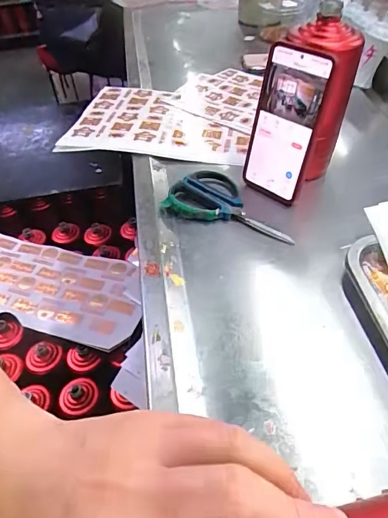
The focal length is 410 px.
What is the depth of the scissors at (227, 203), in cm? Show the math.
Edges: (161, 207), (293, 239)
Real span parallel to the image plane ≈ 16.4 cm
Span in pixels = √((293 - 161)² + (239 - 207)²) = 136 px
Depth = focal length × real span / span in pixels = 410 × 16.4 / 136 = 49.4 cm
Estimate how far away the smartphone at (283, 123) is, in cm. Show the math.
Edges: (305, 49), (264, 194)
Real span parallel to the image plane ≈ 17.2 cm
Span in pixels = √((305 - 264)² + (194 - 49)²) = 151 px
Depth = focal length × real span / span in pixels = 410 × 17.2 / 151 = 46.7 cm
